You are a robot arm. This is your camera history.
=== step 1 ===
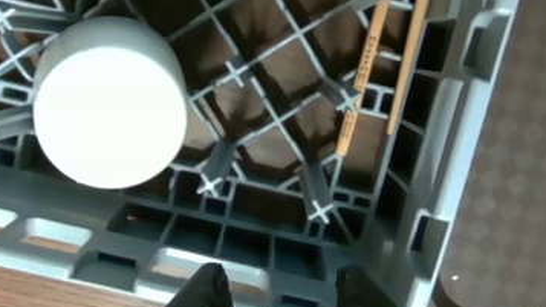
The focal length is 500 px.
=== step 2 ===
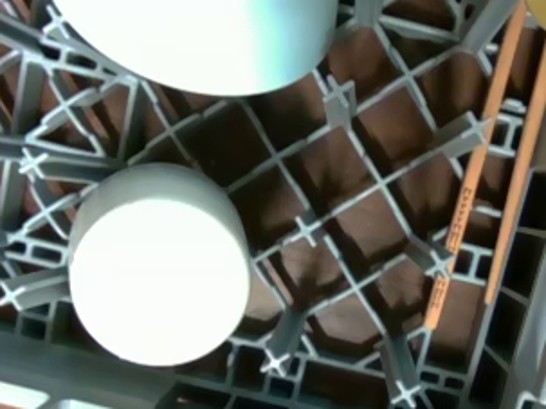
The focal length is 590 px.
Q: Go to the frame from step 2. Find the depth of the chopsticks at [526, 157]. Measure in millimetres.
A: 290
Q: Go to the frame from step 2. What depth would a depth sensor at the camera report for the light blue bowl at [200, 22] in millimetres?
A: 199
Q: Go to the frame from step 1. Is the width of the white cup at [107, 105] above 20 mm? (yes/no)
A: yes
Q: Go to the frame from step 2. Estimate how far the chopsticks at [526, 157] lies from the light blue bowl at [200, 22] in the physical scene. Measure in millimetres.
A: 169
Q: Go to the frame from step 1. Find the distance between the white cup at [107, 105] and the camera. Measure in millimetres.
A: 188
